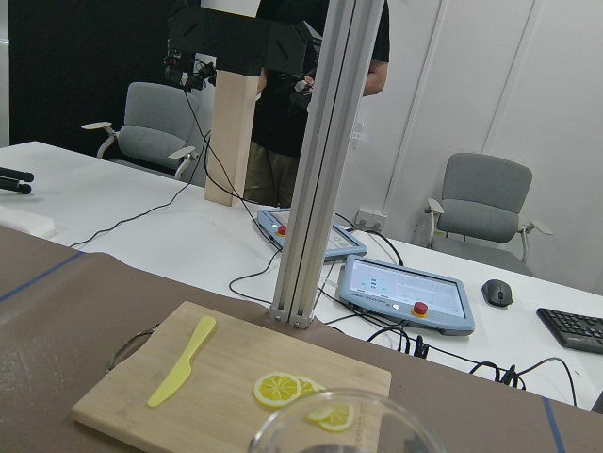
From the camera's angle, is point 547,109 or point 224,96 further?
point 547,109

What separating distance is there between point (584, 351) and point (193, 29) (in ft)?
4.143

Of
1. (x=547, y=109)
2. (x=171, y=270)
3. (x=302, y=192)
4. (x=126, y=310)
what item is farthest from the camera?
(x=547, y=109)

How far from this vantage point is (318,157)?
58.4 centimetres

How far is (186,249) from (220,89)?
48.2cm

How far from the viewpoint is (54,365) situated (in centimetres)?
54.0

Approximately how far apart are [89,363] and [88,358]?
0.012 metres

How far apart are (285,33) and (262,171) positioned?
2.000 ft

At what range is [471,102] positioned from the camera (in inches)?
89.80

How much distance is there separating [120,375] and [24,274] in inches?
11.93

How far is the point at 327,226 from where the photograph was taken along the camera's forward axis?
0.617m

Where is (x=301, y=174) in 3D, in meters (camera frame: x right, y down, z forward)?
(-0.001, -0.070, 0.600)

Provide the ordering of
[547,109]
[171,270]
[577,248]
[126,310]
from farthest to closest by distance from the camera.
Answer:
[577,248]
[547,109]
[171,270]
[126,310]

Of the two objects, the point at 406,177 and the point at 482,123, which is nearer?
the point at 482,123

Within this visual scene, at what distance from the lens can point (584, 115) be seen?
7.179 ft

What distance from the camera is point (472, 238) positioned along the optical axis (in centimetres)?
243.7

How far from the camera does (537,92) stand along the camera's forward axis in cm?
219.8

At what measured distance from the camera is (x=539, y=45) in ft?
6.972

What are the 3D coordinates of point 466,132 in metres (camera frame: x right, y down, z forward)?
(0.882, -0.496, 2.341)

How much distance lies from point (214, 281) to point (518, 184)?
1847 millimetres

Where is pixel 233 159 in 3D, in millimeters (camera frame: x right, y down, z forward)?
(-208, -197, 1305)

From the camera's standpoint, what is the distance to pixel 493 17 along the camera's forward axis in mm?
2127

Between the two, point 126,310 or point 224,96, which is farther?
point 224,96
